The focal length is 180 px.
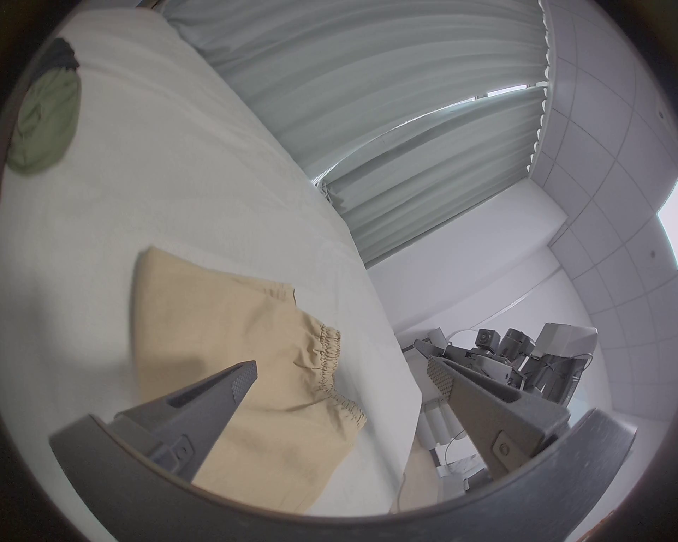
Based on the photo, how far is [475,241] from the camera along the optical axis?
70.74 inches

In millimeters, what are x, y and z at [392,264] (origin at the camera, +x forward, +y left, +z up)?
(2118, -636, 86)

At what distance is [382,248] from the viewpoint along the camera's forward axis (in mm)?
2035

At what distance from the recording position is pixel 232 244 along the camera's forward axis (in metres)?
0.236

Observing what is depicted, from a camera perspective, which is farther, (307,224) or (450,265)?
(450,265)

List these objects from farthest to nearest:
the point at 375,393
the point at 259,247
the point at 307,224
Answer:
the point at 307,224, the point at 375,393, the point at 259,247

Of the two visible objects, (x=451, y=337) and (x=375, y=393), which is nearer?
(x=375, y=393)

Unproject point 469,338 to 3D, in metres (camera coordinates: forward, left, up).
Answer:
(2.000, -1.711, -0.889)

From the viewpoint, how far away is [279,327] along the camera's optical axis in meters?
0.204

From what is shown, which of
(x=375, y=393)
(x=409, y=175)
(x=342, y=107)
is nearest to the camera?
(x=375, y=393)

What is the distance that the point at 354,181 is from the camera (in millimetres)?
1254

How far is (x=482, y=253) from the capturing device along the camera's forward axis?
174.0 cm

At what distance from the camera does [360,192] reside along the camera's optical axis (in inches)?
53.34

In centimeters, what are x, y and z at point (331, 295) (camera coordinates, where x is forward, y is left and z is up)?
(46.4, 1.9, -6.3)

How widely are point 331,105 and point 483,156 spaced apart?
147.1cm

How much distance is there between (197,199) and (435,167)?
1.669 meters

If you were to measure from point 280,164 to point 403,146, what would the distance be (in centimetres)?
92.5

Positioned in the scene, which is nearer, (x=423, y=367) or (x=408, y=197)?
(x=408, y=197)

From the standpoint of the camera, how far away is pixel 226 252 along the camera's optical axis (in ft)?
0.714

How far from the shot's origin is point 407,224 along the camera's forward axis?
5.956ft

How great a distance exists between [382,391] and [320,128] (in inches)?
50.06

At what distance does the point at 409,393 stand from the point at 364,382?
0.467 meters

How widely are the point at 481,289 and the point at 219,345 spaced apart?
9.177 ft
